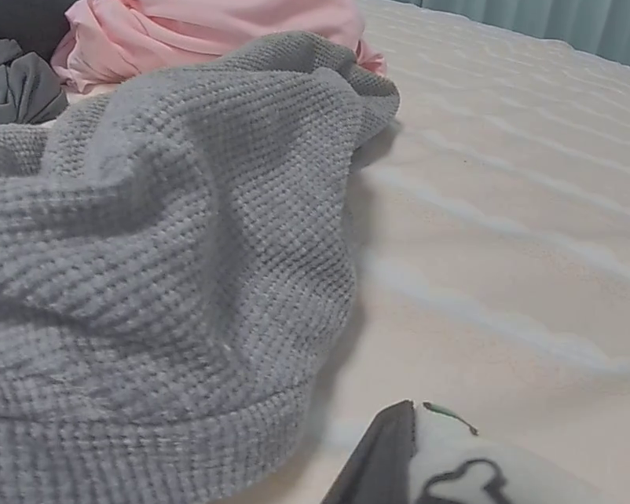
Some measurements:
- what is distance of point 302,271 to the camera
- 129 mm.
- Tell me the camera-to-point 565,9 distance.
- 884 mm.
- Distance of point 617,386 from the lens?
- 129 mm.
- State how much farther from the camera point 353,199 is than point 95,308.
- 155 mm.
